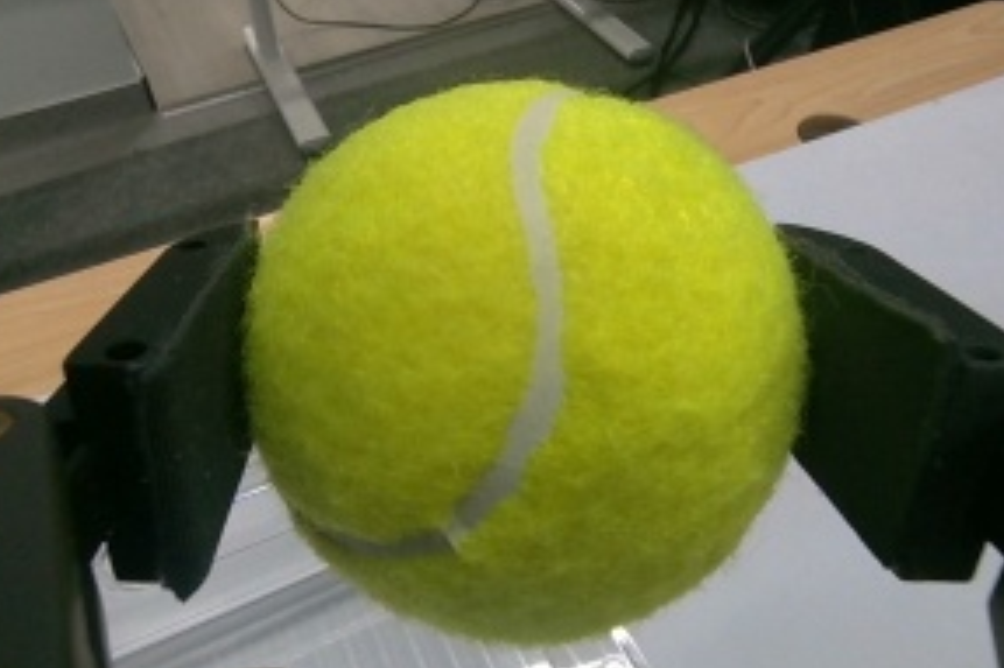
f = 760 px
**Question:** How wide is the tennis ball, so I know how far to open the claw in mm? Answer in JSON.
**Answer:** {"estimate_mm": 68}

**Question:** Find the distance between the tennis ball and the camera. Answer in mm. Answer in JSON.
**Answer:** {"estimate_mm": 77}

